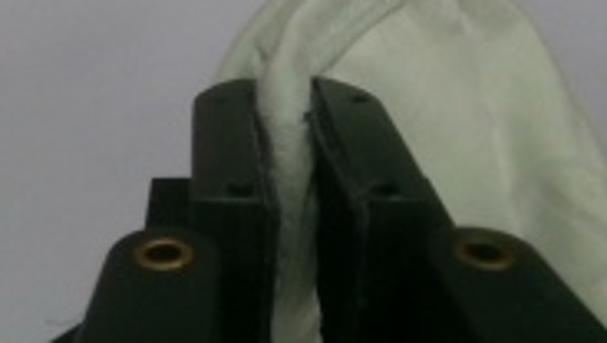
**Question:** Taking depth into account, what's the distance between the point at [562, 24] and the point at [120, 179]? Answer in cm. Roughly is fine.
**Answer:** 27

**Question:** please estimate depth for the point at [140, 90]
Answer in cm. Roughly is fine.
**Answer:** 29

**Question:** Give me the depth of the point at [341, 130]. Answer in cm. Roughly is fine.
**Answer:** 9

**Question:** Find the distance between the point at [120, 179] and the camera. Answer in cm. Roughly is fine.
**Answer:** 27

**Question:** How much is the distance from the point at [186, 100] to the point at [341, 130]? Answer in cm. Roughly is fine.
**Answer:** 21

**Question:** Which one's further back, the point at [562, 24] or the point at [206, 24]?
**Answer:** point at [562, 24]

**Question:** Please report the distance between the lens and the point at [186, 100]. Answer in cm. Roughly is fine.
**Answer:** 30

